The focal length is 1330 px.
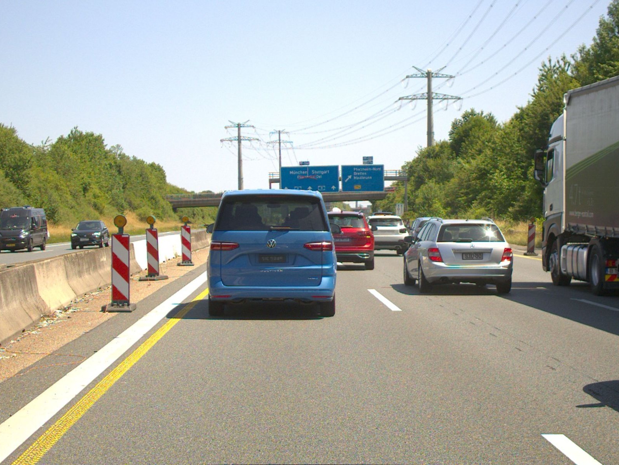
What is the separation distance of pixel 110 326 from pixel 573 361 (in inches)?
265

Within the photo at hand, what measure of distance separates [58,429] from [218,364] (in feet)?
13.9

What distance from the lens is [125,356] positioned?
46.3ft

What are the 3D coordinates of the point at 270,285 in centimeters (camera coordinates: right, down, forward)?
(-56, 74, 1877)

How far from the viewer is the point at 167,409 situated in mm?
10355

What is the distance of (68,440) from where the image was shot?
8.94m

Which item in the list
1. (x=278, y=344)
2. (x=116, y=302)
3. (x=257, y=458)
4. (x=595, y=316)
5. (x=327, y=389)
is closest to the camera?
(x=257, y=458)

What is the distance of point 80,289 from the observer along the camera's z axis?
23.1 metres

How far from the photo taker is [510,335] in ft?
54.8

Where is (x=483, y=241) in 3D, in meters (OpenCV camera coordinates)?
(3.25, 0.17, 24.73)

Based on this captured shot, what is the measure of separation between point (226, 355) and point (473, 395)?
3.79 metres

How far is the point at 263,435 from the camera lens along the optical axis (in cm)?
911

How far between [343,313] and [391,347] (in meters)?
4.14

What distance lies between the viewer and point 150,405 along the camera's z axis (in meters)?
10.6

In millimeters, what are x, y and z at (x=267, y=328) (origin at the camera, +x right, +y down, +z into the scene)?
(-575, 1308, 18313)

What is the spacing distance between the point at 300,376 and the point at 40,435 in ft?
12.4

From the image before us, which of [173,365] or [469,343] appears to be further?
[469,343]

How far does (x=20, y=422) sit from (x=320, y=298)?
9.11 m

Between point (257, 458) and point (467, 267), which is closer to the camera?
point (257, 458)

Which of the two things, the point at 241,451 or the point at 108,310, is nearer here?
the point at 241,451

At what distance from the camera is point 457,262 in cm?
2470

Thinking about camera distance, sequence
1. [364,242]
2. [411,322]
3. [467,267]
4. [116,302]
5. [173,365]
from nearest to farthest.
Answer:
[173,365] → [411,322] → [116,302] → [467,267] → [364,242]

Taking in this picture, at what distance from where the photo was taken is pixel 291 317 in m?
19.4
